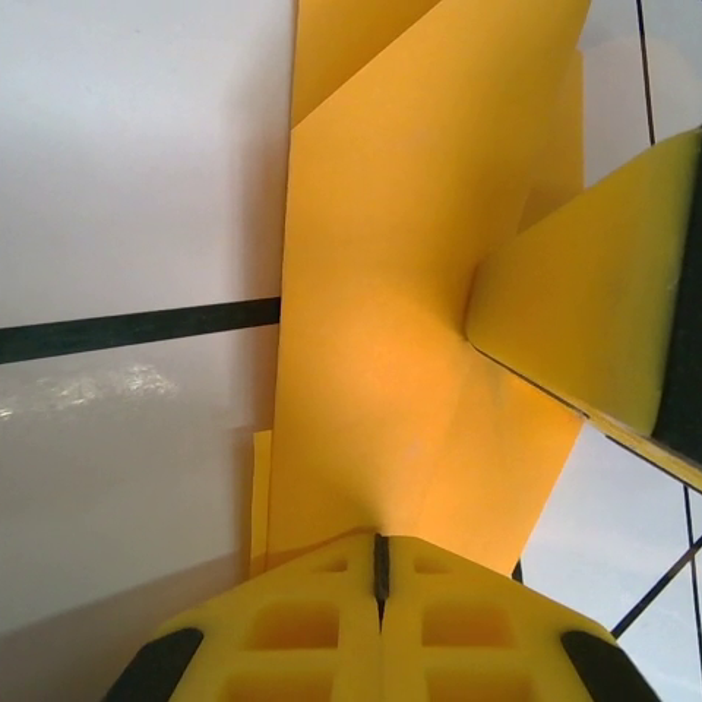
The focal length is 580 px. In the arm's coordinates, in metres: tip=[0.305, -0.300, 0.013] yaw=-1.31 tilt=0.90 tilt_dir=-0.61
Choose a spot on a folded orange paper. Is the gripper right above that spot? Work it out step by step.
Folded orange paper: at (391, 293)
Going straight down, the gripper lands at: (357, 557)
Gap right in the picture ~ 0.000 m
Gap up in the picture ~ 0.044 m
Picture right, in the arm's axes = (cos(yaw), sin(yaw)) = (cos(-1.31), sin(-1.31)) = (0.258, -0.966)
Picture up, in the arm's axes = (-sin(yaw), cos(yaw)) = (0.966, 0.258)
Move = gap right * picture right + gap up * picture up = 0.000 * (0.258, -0.966) + 0.044 * (0.966, 0.258) = (0.043, 0.011) m
Target = tip + move = (0.305, -0.300) + (0.043, 0.011) = (0.348, -0.289) m
Length of the move = sqrt(0.043**2 + 0.011**2) = 0.044 m
Lined up (within 0.02 m)? 0.044 >= 0.02, so no
